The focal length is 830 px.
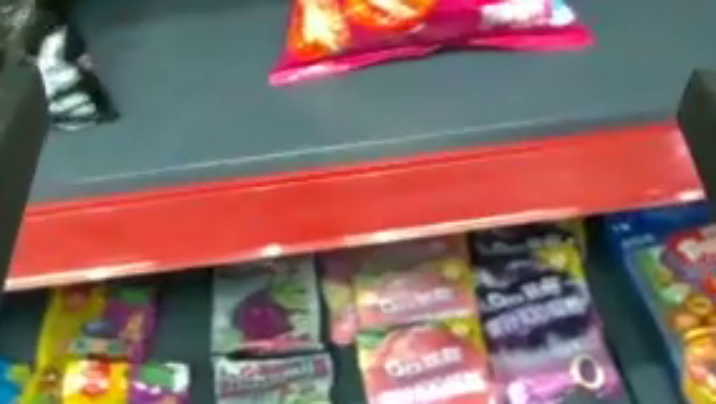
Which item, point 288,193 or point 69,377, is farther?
point 69,377

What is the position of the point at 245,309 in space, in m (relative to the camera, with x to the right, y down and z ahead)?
(-0.110, 0.103, 0.807)

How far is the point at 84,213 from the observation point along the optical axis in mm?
376

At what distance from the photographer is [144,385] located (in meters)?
0.764

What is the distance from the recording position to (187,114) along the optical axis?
0.410 m

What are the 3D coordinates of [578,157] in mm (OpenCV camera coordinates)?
(102, -21, 391)

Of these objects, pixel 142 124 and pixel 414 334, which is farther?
pixel 414 334

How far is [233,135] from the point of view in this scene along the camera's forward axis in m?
0.396

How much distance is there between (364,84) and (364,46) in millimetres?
19

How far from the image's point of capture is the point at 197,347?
0.791 m

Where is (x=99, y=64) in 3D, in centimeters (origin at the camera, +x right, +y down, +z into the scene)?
(-14.5, -7.7, 44.8)

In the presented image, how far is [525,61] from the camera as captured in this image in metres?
0.426

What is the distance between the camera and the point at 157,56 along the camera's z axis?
0.448 meters

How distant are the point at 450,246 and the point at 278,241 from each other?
1.483ft

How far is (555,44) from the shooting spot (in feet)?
1.424

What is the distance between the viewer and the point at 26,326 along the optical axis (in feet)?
2.687

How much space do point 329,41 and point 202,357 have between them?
0.451 metres

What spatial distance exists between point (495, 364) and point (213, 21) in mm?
430

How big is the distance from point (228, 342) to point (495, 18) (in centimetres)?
46.7

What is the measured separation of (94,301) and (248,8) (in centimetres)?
45.5
